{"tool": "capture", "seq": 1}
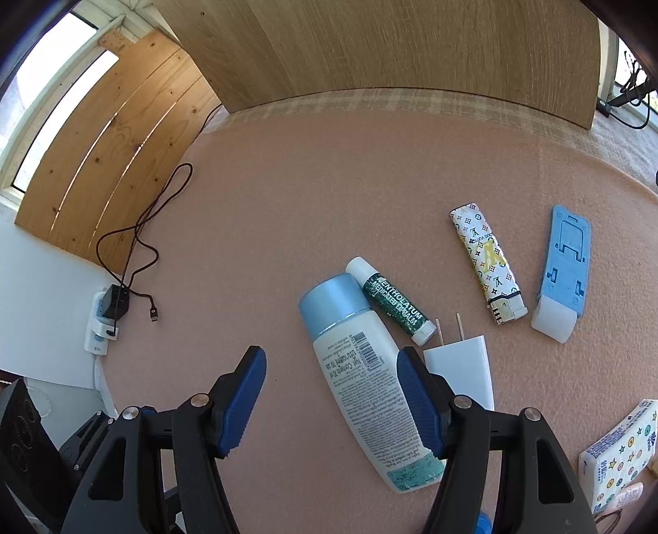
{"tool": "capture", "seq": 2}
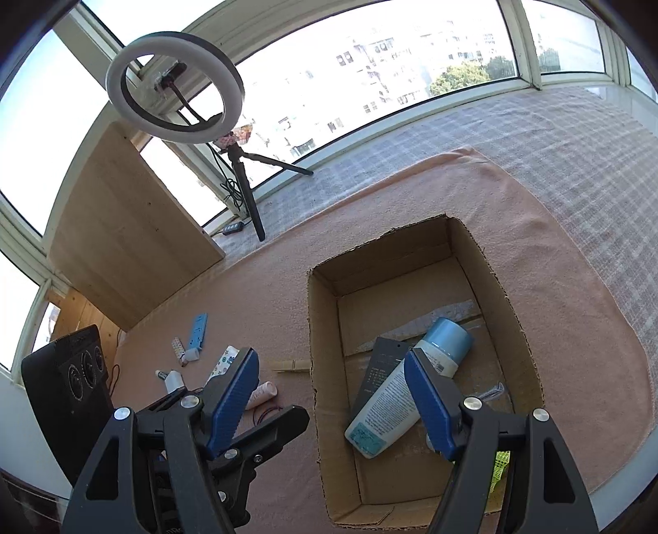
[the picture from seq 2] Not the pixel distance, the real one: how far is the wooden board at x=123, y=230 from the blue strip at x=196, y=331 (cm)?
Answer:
The straight-line distance between the wooden board at x=123, y=230 and the blue strip at x=196, y=331 is 31 cm.
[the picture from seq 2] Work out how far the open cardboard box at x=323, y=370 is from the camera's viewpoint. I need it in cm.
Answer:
The scene depth at the open cardboard box at x=323, y=370 is 23 cm.
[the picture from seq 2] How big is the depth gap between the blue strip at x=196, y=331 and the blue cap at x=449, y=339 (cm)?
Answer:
The distance from the camera to the blue strip at x=196, y=331 minus the distance to the blue cap at x=449, y=339 comes out to 23 cm.
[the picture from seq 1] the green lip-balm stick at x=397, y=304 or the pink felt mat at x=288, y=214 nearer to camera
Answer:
The nearer to the camera, of the green lip-balm stick at x=397, y=304 and the pink felt mat at x=288, y=214, is the green lip-balm stick.
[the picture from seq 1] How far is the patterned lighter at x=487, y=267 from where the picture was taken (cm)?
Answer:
The scene depth at the patterned lighter at x=487, y=267 is 13 cm.
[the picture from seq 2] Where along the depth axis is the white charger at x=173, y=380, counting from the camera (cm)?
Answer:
The white charger at x=173, y=380 lies at roughly 37 cm from the camera.
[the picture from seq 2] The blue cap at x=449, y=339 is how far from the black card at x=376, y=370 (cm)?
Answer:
The blue cap at x=449, y=339 lies at a distance from the black card at x=376, y=370 of about 8 cm.
